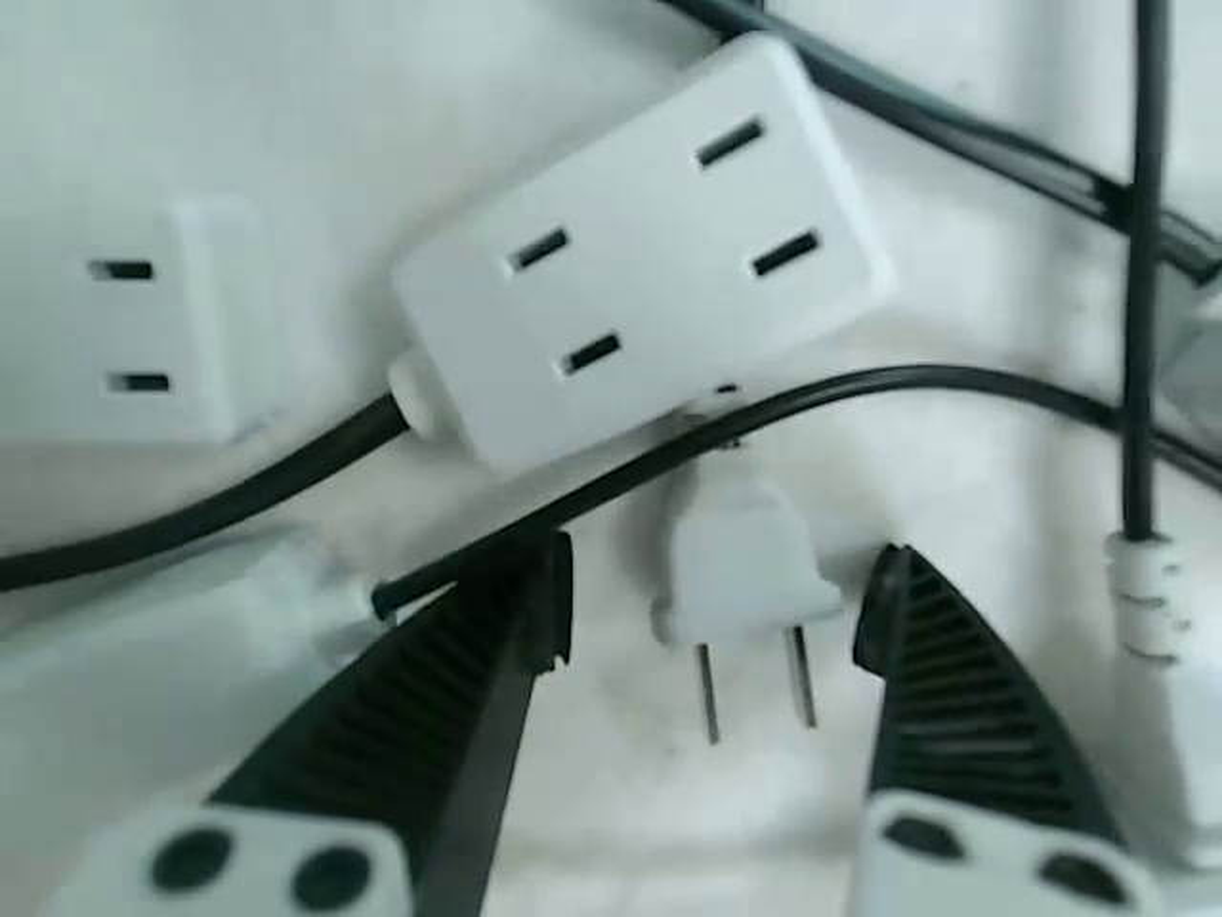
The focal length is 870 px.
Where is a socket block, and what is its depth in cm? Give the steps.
Position in the image: (650, 251)
Edges: (434, 371), (841, 157)
Size in pixels = sqrt((841 - 434)^2 + (371 - 157)^2) = 460 px
Physical size: about 5.1 cm
Depth = focal length * physical size / size in pixels = 870 * 5.1 / 460 = 9.6 cm
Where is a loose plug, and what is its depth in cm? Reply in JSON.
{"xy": [743, 545], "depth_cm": 11.3}
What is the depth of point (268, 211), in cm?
11.3
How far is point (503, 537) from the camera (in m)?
0.122
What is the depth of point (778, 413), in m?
0.116
